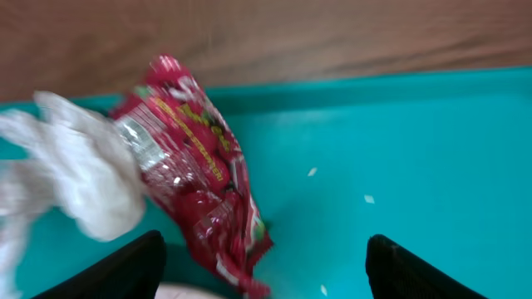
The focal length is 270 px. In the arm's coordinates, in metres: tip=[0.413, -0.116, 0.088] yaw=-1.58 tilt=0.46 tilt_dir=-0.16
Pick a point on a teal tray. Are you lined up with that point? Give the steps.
Teal tray: at (414, 140)
Spot straight below the gripper: (256, 205)
Error right in the image ≈ 0.111 m
Error up in the image ≈ 0.041 m
Image right, in the arm's axes = (cos(yaw), sin(yaw)) = (cos(-1.58), sin(-1.58)) = (-0.009, -1.000)
Image up, in the arm's axes = (-sin(yaw), cos(yaw)) = (1.000, -0.009)
Move = error right × image right + error up × image up = 0.111 × (-0.009, -1.000) + 0.041 × (1.000, -0.009) = (0.040, -0.111) m
Target = tip + move = (0.413, -0.116) + (0.040, -0.111) = (0.453, -0.227) m
Distance to move = √(0.040² + (-0.111)²) = 0.118 m
Lined up (within 0.02 m)? 0.118 ≥ 0.02, so no
